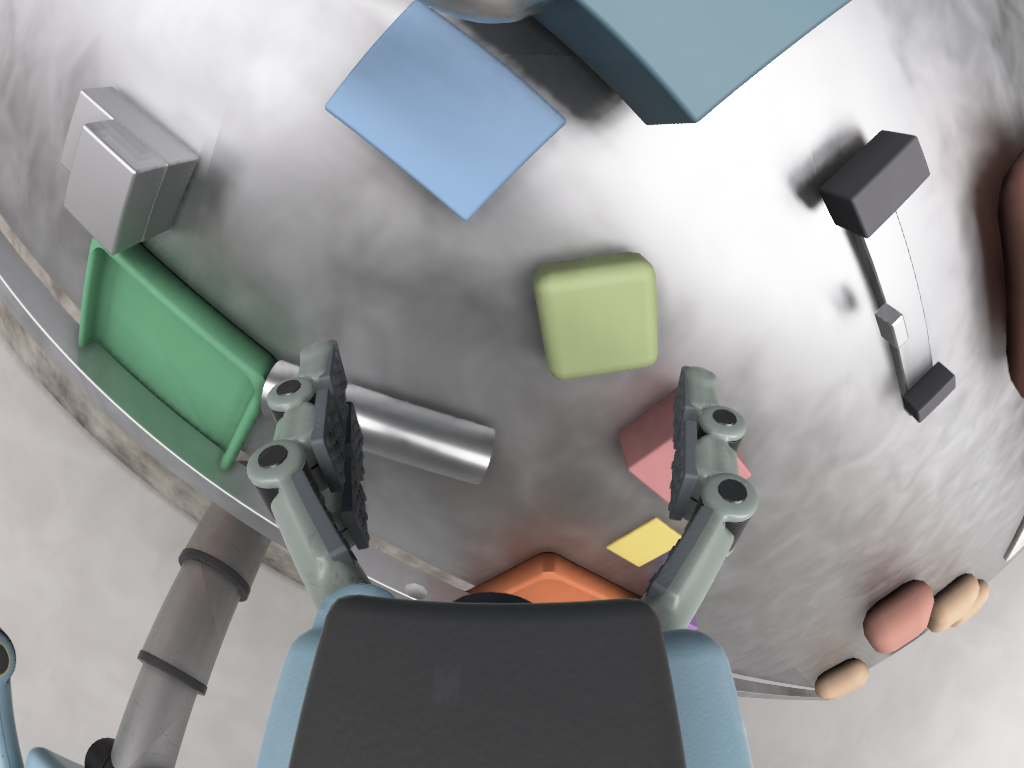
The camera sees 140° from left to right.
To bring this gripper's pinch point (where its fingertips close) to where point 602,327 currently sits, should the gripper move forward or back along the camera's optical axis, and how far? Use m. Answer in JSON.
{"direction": "forward", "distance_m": 0.036}

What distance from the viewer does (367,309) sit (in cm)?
20.8

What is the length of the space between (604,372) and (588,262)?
2.06 inches

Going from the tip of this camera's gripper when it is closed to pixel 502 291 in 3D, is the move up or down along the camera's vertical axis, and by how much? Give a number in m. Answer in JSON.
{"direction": "up", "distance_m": 0.047}

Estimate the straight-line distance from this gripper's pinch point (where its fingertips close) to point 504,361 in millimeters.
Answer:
80

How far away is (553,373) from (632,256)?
0.216 ft

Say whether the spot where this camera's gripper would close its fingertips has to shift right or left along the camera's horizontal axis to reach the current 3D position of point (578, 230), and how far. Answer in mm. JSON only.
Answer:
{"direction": "right", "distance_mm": 31}

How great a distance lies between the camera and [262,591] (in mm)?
1796

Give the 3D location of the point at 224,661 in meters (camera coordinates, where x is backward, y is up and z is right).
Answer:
(-1.380, -1.347, -1.395)

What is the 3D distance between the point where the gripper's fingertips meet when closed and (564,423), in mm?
108

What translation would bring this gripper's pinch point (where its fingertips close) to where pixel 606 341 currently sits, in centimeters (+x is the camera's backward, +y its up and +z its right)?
(-3.9, 2.1, 4.2)

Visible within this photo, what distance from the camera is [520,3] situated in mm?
67

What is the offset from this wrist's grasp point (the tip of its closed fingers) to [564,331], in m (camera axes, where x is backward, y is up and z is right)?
(-0.037, 0.025, 0.023)

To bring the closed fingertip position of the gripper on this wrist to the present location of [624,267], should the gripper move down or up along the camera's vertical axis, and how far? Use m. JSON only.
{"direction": "up", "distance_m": 0.052}

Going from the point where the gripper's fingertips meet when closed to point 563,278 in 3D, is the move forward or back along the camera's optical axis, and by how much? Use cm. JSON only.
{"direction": "forward", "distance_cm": 2.6}

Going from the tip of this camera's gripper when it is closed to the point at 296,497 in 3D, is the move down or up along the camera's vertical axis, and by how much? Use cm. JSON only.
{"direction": "down", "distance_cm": 2.1}

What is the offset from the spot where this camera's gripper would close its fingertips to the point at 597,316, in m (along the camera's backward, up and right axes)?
(-0.033, 0.031, 0.037)

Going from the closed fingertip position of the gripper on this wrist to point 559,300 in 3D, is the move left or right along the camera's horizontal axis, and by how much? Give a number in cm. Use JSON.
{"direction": "right", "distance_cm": 2.0}

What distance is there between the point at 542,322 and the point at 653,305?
50mm

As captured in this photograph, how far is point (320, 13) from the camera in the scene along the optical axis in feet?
0.40
